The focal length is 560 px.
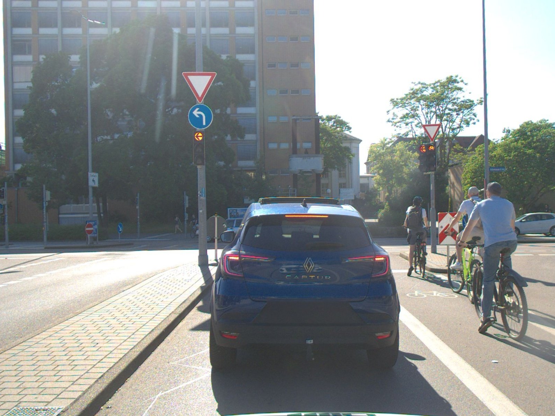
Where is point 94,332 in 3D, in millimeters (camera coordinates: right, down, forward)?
(-2058, 1342, 6419)

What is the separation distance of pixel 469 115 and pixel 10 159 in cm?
6281

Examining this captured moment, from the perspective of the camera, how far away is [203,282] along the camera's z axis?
10.7m

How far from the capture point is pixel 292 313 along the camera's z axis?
4.80 m

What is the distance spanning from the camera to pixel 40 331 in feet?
21.4

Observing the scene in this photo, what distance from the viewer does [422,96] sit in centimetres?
6861

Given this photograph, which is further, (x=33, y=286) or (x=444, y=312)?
(x=33, y=286)

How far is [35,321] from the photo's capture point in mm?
7843

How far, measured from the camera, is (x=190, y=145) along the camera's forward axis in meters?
54.3

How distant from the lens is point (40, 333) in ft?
20.9

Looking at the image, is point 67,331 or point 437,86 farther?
point 437,86

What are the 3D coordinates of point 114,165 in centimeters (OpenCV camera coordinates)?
(-1407, -355, 4909)

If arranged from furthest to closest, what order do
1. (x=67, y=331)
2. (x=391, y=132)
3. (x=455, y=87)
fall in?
1. (x=391, y=132)
2. (x=455, y=87)
3. (x=67, y=331)

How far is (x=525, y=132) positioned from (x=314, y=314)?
4414 cm

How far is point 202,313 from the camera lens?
8.14 meters

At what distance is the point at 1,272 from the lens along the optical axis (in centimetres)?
1564

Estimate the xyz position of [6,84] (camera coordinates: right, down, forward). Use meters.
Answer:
(-37.46, -16.31, 79.19)

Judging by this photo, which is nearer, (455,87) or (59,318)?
(59,318)

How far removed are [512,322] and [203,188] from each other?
47586mm

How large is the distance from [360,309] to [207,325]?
308 centimetres

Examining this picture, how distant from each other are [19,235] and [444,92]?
47835 mm

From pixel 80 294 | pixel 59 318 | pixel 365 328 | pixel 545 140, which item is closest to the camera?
pixel 365 328

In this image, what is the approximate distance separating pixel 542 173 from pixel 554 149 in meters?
1.99
